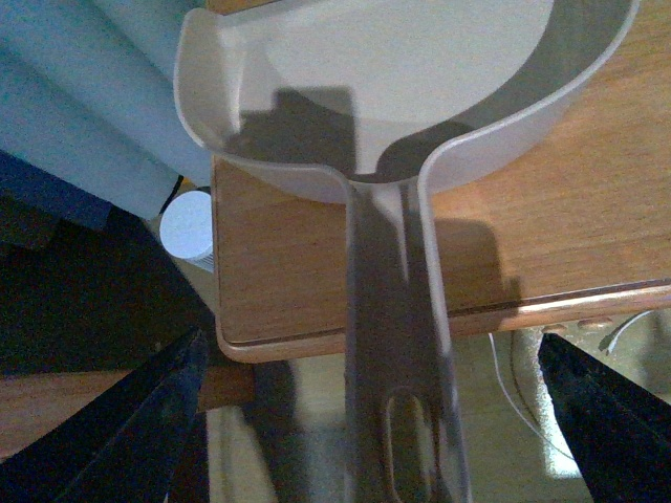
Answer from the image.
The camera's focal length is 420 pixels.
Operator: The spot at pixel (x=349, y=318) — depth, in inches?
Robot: 5.0 inches
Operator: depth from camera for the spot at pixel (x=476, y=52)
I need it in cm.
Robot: 23.0 centimetres
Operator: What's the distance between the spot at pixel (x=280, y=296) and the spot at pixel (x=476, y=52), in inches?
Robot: 6.8 inches
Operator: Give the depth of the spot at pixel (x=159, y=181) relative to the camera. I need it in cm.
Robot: 79.3 centimetres
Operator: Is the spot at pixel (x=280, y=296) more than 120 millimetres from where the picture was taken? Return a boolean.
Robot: true
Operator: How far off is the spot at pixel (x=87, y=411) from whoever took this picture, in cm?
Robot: 7.3 centimetres
